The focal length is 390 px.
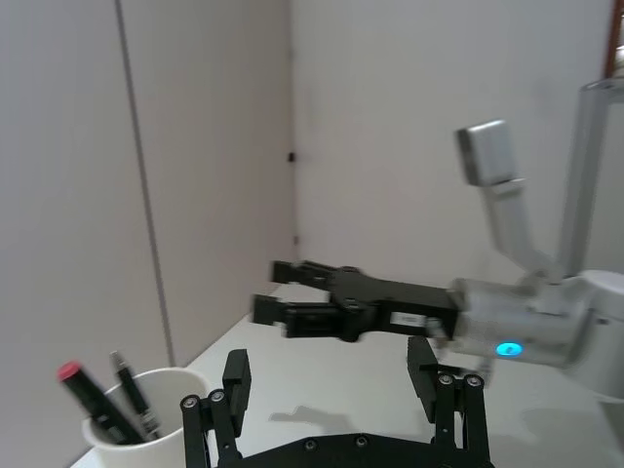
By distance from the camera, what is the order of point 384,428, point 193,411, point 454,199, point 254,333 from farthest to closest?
1. point 454,199
2. point 254,333
3. point 384,428
4. point 193,411

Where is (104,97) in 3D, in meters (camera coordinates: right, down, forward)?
(-0.216, -0.135, 0.394)

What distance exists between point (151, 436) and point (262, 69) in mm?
587

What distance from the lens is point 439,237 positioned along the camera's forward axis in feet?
2.56

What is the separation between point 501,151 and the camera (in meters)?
0.25

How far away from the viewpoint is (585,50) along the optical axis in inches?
24.91

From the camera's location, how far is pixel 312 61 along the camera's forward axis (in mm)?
770

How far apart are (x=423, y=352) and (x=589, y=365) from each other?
0.19 metres

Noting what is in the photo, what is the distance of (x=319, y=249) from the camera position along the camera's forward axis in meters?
0.87

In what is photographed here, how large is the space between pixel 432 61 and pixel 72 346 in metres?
0.70

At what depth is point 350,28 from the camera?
73.3 centimetres

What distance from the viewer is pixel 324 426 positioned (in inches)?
17.10

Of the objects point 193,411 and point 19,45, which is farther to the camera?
point 19,45

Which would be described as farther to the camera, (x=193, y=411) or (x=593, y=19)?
(x=593, y=19)

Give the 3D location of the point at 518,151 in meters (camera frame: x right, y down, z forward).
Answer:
(0.376, -0.139, 0.699)

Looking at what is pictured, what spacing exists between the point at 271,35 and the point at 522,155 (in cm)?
50.9

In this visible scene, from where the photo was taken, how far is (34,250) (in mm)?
339

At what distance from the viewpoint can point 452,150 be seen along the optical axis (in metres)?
0.73

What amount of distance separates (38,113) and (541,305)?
0.44 m

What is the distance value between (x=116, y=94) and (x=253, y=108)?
0.931 ft

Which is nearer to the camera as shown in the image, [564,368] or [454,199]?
[564,368]

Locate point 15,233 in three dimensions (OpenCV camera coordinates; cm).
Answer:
(-25.4, 0.5, 32.4)

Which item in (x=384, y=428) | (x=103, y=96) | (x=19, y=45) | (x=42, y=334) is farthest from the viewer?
(x=384, y=428)
